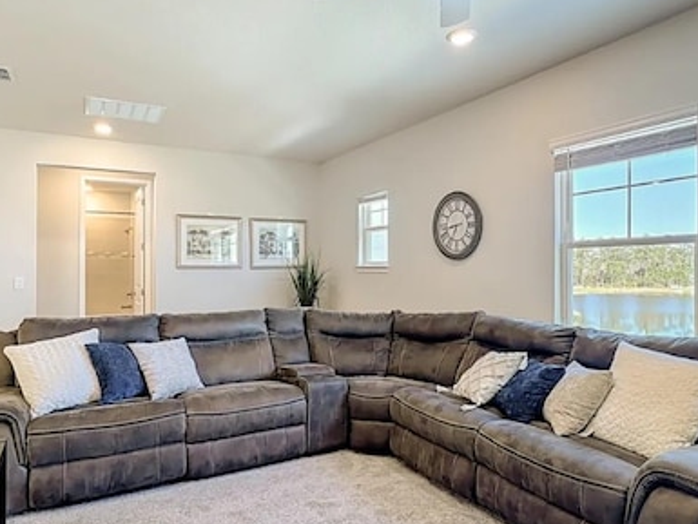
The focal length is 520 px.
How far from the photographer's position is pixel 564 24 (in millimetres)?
3095

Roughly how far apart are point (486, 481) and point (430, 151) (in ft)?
10.3

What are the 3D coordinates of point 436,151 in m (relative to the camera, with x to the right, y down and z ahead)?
(0.79, -1.01, 4.85)

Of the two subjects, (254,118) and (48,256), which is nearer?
(254,118)

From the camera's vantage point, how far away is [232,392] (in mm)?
3274

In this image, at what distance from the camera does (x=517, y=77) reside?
3930 mm

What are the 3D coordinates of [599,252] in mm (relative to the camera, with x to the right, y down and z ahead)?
(1649, -56, 3537)

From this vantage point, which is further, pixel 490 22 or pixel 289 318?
pixel 289 318

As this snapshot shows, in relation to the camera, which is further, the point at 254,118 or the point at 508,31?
the point at 254,118

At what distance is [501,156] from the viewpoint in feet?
13.7

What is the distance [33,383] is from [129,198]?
449 centimetres

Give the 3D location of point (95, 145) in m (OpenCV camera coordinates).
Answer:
(-2.67, -1.21, 5.39)

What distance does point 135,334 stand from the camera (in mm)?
3451

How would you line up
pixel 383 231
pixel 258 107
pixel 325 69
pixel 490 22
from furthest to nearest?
pixel 383 231 > pixel 258 107 > pixel 325 69 > pixel 490 22

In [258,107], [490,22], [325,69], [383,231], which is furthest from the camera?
[383,231]

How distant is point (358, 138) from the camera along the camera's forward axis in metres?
5.64

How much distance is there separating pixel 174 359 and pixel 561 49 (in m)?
3.21

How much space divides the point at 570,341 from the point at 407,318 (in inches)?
54.2

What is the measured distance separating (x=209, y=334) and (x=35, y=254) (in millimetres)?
2588

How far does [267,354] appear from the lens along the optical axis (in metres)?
3.89

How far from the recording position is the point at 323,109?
4632 millimetres

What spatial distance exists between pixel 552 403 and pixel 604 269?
1207mm

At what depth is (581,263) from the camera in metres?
3.65
